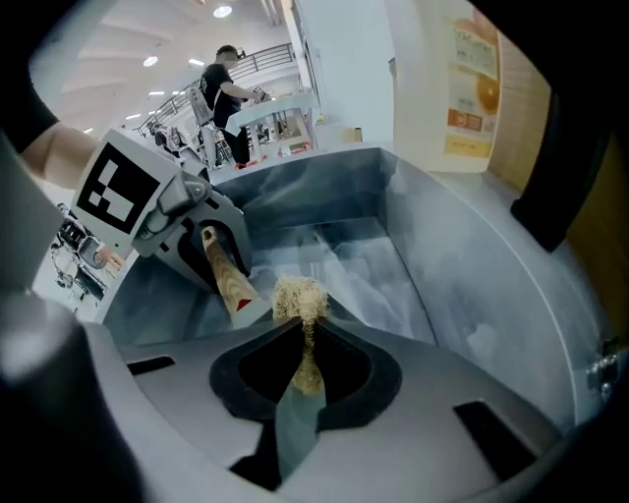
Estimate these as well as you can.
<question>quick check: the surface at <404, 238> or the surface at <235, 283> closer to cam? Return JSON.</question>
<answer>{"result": "surface at <235, 283>"}</answer>
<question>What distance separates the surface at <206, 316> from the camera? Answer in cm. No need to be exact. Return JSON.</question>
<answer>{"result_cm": 18}</answer>
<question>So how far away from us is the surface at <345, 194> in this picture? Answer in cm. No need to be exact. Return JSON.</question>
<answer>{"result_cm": 25}</answer>
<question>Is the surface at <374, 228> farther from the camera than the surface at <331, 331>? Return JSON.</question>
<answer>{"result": true}</answer>
